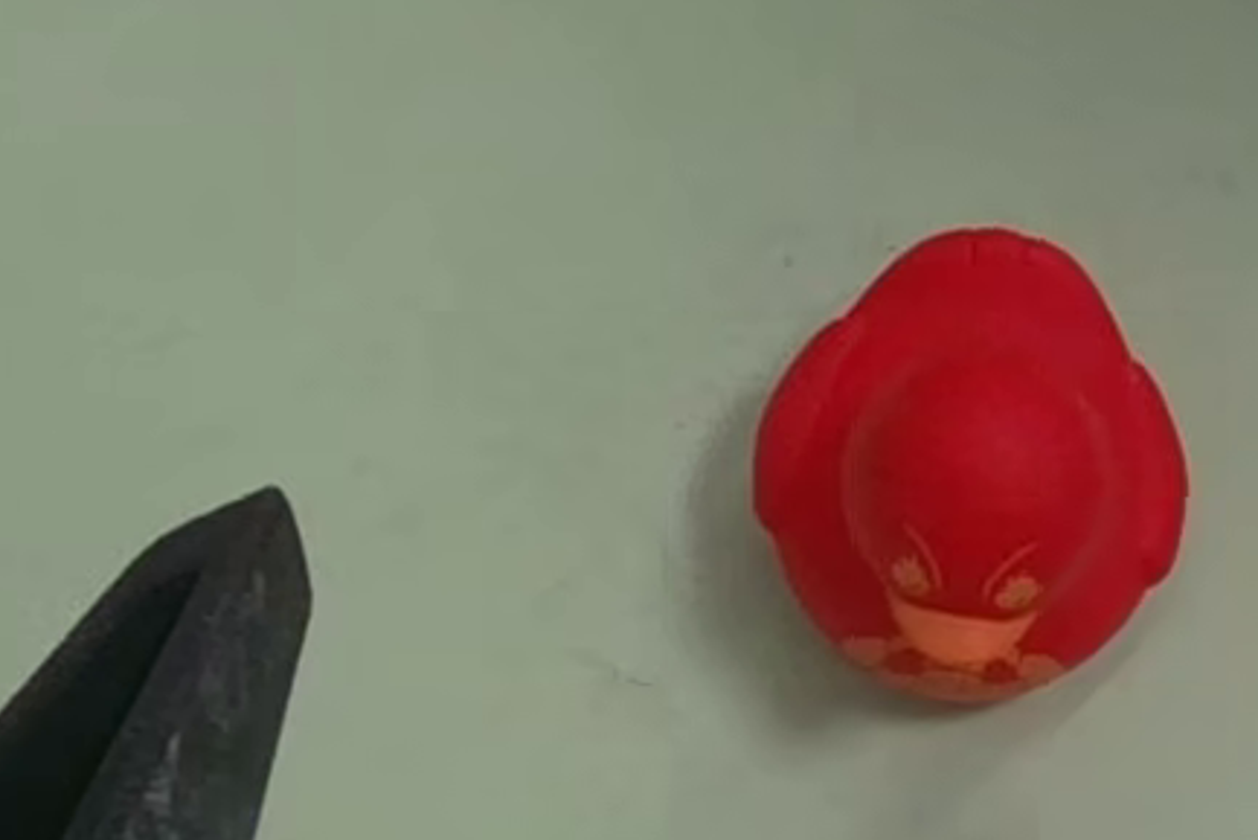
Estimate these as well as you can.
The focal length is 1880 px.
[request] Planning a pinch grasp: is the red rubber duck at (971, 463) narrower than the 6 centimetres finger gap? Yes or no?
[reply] Yes.
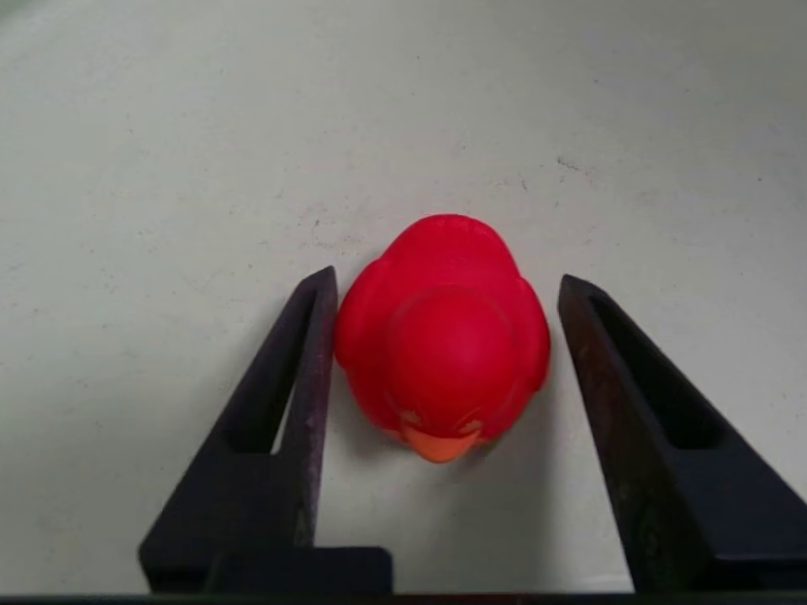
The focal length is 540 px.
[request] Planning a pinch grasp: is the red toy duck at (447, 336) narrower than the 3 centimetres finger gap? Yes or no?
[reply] No.
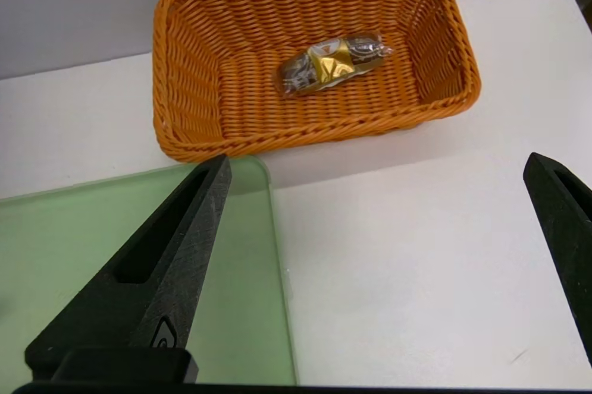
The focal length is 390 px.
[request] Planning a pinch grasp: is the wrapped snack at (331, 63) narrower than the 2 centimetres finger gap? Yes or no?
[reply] No.
